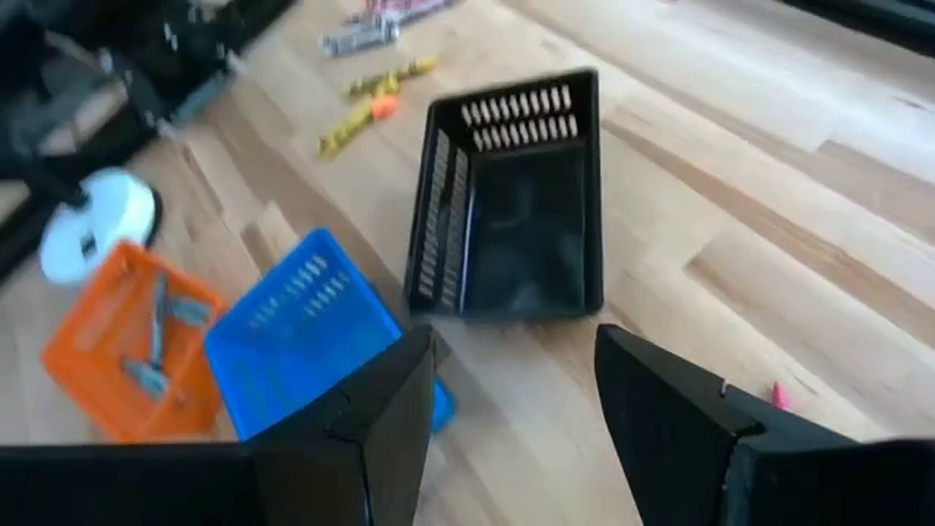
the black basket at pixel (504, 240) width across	11 cm
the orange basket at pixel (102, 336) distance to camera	39 cm
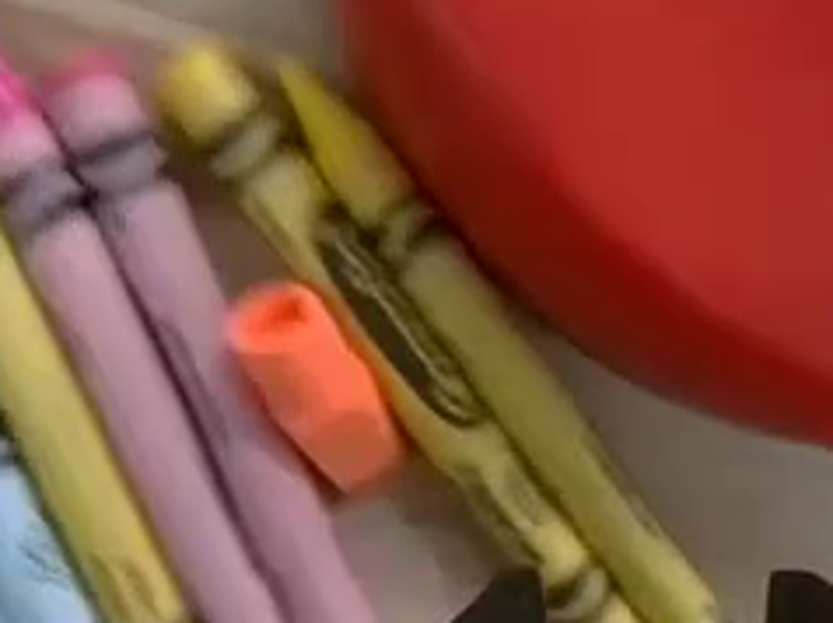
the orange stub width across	1 cm
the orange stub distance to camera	12 cm
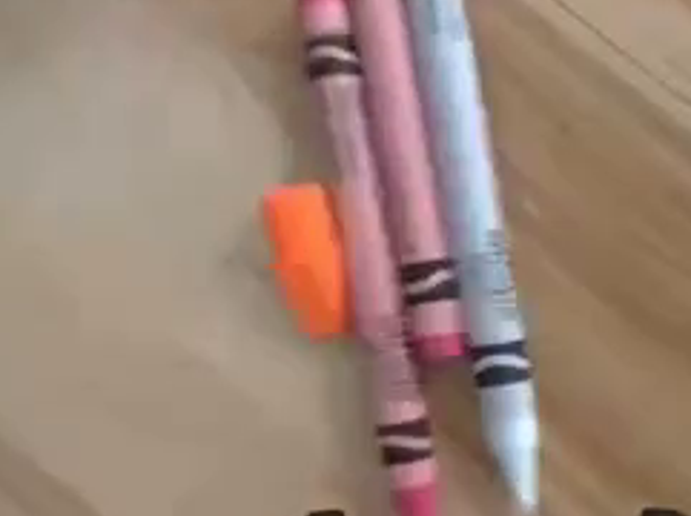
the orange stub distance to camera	15 cm
